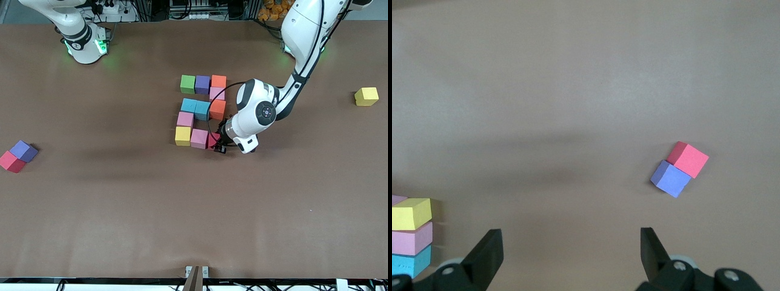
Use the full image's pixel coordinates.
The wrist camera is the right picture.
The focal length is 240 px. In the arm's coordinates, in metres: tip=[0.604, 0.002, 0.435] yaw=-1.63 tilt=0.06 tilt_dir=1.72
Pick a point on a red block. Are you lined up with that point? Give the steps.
Red block: pixel (690, 159)
Where the gripper would land: (592, 147)
Gap right in the picture ≈ 0.226 m
Gap up in the picture ≈ -0.020 m
Picture right, in the arm's axes = (cos(yaw), sin(yaw)) = (cos(-1.63), sin(-1.63)) = (-0.059, -0.998)
Picture up, in the arm's axes = (-sin(yaw), cos(yaw)) = (0.998, -0.059)
Move = gap right × picture right + gap up × picture up = 0.226 × (-0.059, -0.998) + (-0.020) × (0.998, -0.059) = (-0.033, -0.224) m
Target = tip + move = (0.604, 0.002) + (-0.033, -0.224) = (0.571, -0.222) m
Distance to move = √((-0.033)² + (-0.224)²) = 0.226 m
Lined up (within 0.02 m)? 0.226 ≥ 0.02, so no
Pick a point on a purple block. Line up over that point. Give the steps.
Purple block: pixel (671, 178)
Where the gripper would land: (592, 147)
Gap right in the picture ≈ 0.182 m
Gap up in the picture ≈ -0.064 m
Picture right, in the arm's axes = (cos(yaw), sin(yaw)) = (cos(-1.63), sin(-1.63)) = (-0.059, -0.998)
Picture up, in the arm's axes = (-sin(yaw), cos(yaw)) = (0.998, -0.059)
Move = gap right × picture right + gap up × picture up = 0.182 × (-0.059, -0.998) + (-0.064) × (0.998, -0.059) = (-0.075, -0.178) m
Target = tip + move = (0.604, 0.002) + (-0.075, -0.178) = (0.529, -0.176) m
Distance to move = √((-0.075)² + (-0.178)²) = 0.193 m
Already lined up (within 0.02 m)? 0.193 ≥ 0.02, so no
